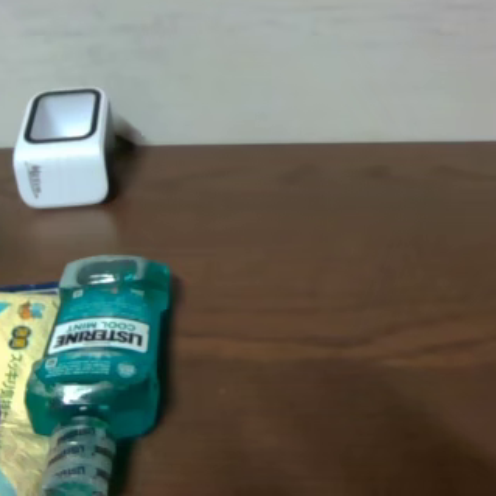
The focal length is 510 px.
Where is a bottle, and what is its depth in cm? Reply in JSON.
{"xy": [90, 400], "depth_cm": 26.0}
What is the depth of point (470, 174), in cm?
52.0
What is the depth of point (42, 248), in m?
0.448
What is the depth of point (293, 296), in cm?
37.4
